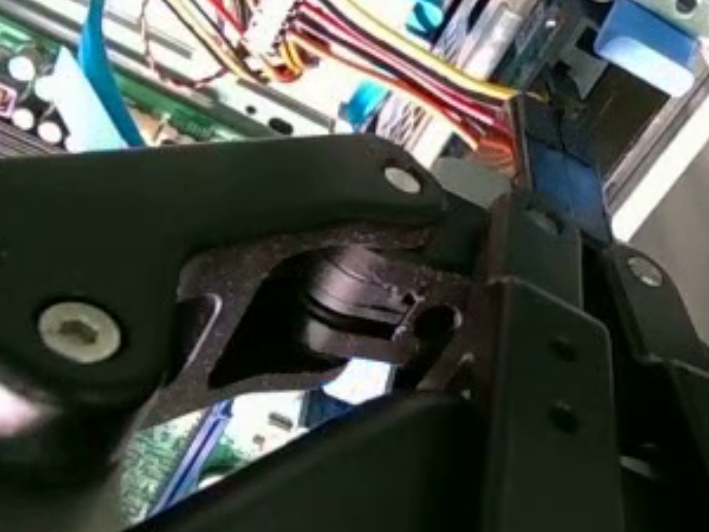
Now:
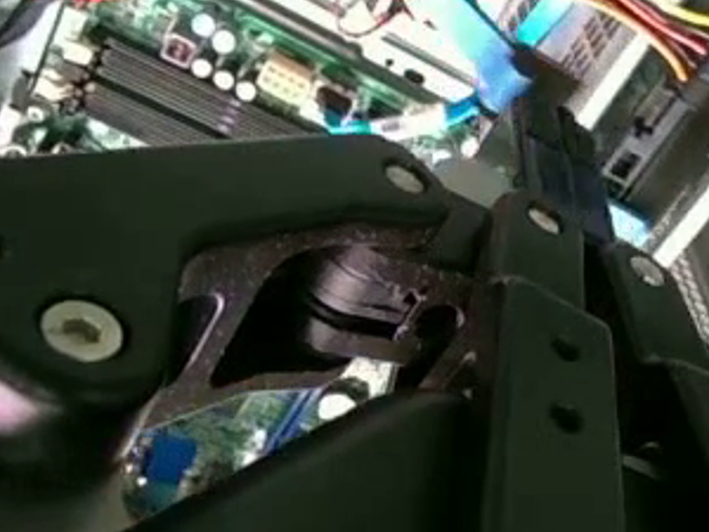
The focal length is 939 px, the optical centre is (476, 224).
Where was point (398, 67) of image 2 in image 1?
[261, 115]
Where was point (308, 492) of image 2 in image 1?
on the gripper
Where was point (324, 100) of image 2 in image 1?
hidden
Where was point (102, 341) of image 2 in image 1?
on the gripper
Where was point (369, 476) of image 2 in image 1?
on the gripper
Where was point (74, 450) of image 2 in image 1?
on the gripper
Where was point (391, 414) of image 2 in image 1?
on the gripper
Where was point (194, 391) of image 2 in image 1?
on the gripper
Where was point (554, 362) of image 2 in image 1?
on the gripper
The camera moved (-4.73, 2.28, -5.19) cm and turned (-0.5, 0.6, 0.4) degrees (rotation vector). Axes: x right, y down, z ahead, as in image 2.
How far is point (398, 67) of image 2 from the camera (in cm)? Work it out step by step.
Same point in image 1: (261, 115)
Lens distortion: small
Corrected for the turn = (261, 115) rotated by (0.5, -0.6, -0.4) degrees = (250, 108)
Parallax in x = 250 - 398 = -148 px
Pixels from centre = 250 - 476 = -226 px
Depth = (focal length · move right - pixels from centre · move ahead) / parallax = (939 · (-4.73) - (-226) · (-5.19)) / (-148) = (-4441.47 - 1172.94) / (-148) = -5614.41 / (-148) = 37.9 cm
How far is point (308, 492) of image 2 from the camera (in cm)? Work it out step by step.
Same point in image 1: it moves with the camera, so can't triangulate
Depth ≈ 7.3 cm
